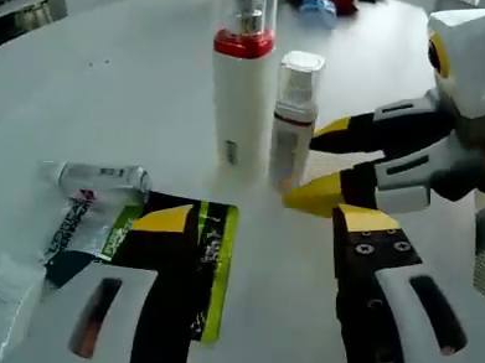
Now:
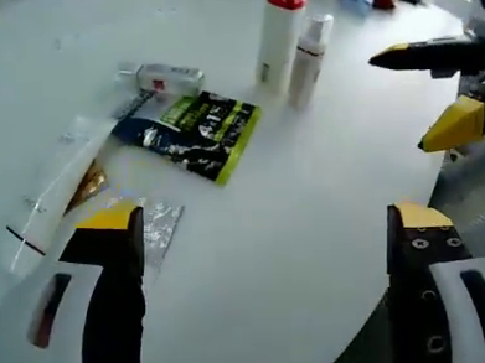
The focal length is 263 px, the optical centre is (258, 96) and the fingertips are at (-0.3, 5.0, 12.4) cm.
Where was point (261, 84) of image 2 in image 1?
[228, 167]
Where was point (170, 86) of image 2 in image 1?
[103, 195]
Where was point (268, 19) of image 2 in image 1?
[222, 76]
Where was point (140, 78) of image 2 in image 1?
[65, 187]
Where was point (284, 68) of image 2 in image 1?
[259, 143]
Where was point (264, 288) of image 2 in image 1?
out of view
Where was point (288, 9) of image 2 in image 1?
[250, 58]
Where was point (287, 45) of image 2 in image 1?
[257, 110]
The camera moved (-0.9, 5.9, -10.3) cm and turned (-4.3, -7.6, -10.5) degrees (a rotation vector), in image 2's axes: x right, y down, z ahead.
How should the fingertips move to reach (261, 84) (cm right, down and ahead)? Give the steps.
Same point in image 1: (228, 167)
Lens distortion: small
With the camera's turn undone = (228, 167) rotated by (4.3, 7.6, 10.5) degrees = (253, 142)
Shift in y = 142 − 84 = 58 px
Pixels from centre = 142 − 96 = 46 px
Depth = (focal length × move down − pixels from centre × move ahead) / shift = (263 × 5.9 − 46 × (-10.3)) / 58 = (1551.7 − (-473.8)) / 58 = 2025.5 / 58 = 34.9 cm
Right of the camera = (x − centre x) × depth / focal length = (261 − 258) × 34.9 / 263 = 0.4 cm
Down from the camera = (y − centre y) × depth / focal length = (84 − 96) × 34.9 / 263 = -1.6 cm
Offset = (right, down, depth) − fingertips = (0.4, -1.6, 34.9) − (-0.3, 5.0, 12.4) = (0.7, -6.6, 22.5) cm
Would the fingertips close on that exact spot? no
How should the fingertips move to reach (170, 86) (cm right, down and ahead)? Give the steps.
Same point in image 1: (103, 195)
Lens distortion: too large to triangulate
Depth by eye ≈ 30.5 cm
Right of the camera ≈ -10.6 cm
Down from the camera ≈ -1.3 cm
Offset = (right, down, depth) − fingertips = (-10.6, -1.3, 30.5) − (-0.3, 5.0, 12.4) = (-10.3, -6.3, 18.1) cm
Would the fingertips close on that exact spot? no
